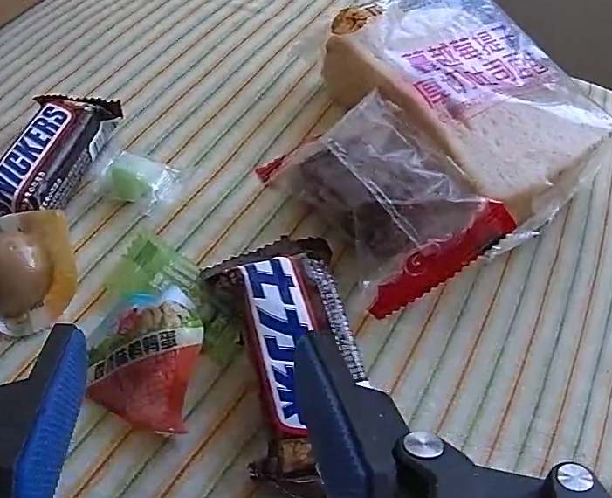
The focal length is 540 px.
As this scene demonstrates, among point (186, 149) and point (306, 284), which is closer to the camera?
point (306, 284)

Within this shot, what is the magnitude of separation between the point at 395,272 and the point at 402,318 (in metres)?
0.02

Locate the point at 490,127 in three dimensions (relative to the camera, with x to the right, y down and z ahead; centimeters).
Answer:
(6.8, -4.2, 18.4)

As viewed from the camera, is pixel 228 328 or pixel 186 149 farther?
pixel 186 149

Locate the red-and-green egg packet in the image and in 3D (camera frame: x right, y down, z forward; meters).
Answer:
[150,365], at (-0.041, 0.032, 0.138)

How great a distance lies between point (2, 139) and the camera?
0.20 meters

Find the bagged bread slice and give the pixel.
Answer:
(461, 99)

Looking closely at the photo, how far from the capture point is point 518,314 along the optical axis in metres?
0.18

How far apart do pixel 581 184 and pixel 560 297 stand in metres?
0.07

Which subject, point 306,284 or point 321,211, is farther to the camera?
point 321,211

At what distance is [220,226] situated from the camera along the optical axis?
189 mm

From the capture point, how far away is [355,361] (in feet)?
0.49

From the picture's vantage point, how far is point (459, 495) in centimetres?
7.2

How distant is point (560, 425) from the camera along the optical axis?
0.16 m

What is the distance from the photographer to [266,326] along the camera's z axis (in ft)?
0.48

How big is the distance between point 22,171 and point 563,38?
0.61 metres

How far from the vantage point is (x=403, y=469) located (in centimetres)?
8.0

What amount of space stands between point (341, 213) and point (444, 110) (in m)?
0.06

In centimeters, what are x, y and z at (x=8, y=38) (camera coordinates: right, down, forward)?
(-15.7, -11.4, 24.2)
